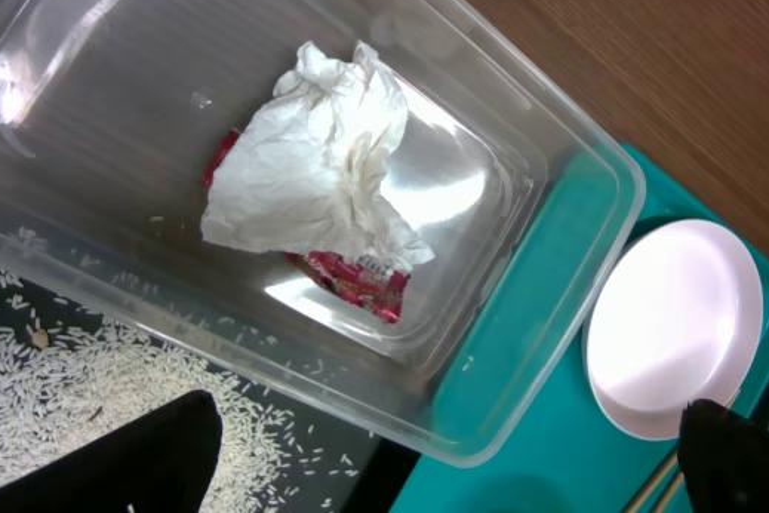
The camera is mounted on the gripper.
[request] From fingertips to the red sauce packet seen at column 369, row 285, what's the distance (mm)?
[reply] ~194 mm.
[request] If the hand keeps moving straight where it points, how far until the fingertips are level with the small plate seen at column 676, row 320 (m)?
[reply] ~0.270 m.
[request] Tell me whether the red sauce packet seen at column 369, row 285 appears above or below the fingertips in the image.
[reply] Above.
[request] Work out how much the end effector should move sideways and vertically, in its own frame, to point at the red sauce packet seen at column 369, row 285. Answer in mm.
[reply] 48 mm to the left; 72 mm down.
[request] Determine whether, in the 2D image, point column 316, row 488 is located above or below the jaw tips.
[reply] Below.
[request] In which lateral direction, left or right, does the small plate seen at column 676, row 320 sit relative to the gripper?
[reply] Right.
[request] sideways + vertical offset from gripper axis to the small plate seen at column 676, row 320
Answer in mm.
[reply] 191 mm to the right; 164 mm down.
